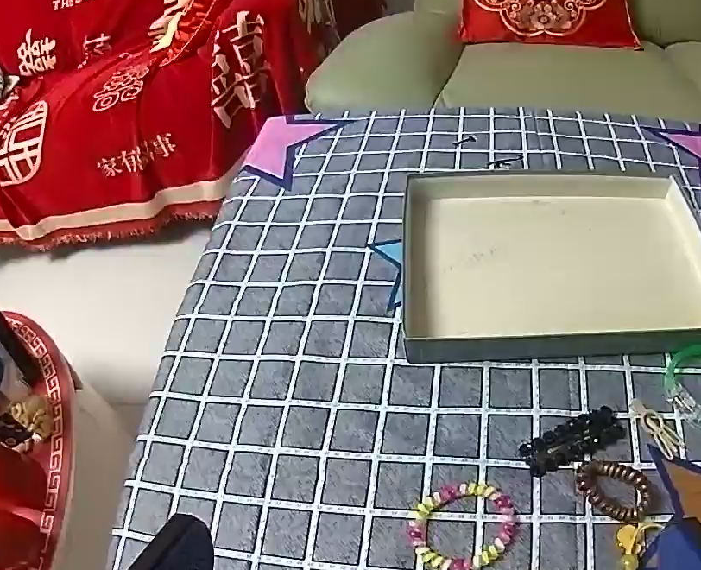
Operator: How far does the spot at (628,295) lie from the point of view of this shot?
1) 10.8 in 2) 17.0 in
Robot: 2) 17.0 in
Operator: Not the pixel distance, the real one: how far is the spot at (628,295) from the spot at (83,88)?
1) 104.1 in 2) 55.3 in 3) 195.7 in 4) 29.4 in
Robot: 2) 55.3 in
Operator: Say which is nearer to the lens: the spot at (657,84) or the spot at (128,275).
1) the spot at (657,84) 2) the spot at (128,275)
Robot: 1) the spot at (657,84)
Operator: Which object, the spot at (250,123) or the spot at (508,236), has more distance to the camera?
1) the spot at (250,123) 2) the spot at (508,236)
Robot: 1) the spot at (250,123)
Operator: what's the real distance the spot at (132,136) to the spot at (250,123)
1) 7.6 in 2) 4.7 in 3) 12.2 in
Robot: 3) 12.2 in
